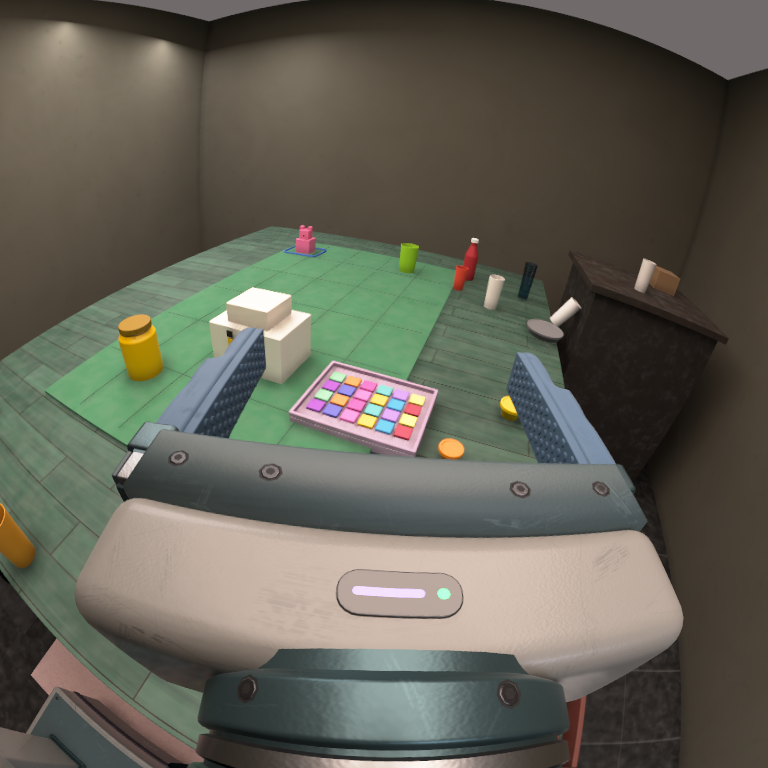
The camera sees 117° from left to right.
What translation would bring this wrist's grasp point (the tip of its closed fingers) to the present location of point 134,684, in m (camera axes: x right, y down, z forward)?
(-0.336, 0.413, 0.145)

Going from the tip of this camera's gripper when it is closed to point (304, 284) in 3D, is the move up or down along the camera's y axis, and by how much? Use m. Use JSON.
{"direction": "up", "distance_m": 0.372}

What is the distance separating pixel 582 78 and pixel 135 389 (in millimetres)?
2545

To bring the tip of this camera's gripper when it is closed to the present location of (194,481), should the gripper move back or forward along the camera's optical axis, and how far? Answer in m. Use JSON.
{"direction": "back", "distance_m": 0.098}

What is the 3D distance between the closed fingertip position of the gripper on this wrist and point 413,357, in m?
0.880

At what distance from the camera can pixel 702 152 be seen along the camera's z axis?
136.2 centimetres

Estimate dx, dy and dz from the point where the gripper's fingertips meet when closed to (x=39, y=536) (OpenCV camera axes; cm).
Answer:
(-61.9, 28.4, 27.0)

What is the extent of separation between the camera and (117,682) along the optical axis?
0.302 meters

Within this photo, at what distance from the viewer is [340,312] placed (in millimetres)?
1221

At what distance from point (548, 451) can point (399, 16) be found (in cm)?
264.2

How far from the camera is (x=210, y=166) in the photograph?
2.413 m

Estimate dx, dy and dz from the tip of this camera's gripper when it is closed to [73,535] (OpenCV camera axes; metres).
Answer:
(-0.543, 0.275, 0.298)

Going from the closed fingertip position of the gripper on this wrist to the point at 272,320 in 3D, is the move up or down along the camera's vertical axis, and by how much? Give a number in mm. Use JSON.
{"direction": "up", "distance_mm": 135}

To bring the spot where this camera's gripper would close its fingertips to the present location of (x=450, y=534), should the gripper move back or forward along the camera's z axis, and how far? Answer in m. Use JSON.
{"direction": "back", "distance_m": 0.100}

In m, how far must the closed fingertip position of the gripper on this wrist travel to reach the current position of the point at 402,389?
0.723

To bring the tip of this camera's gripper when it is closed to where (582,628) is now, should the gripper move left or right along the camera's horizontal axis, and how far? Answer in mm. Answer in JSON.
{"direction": "right", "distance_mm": 28}

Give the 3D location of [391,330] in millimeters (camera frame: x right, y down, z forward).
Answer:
(23, -165, 1155)

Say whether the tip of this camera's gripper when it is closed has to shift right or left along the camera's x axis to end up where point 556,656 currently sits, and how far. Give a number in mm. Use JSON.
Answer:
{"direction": "right", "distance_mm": 23}

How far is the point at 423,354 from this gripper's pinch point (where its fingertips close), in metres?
0.924

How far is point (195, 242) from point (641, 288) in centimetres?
312.6
